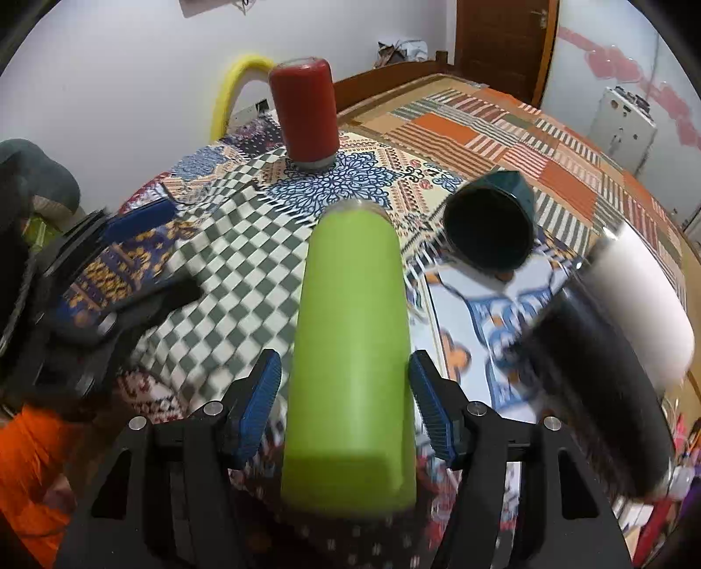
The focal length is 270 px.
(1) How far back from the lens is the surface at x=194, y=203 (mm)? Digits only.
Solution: 356
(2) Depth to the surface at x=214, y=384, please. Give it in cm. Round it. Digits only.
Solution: 17
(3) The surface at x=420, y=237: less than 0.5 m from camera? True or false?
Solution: true
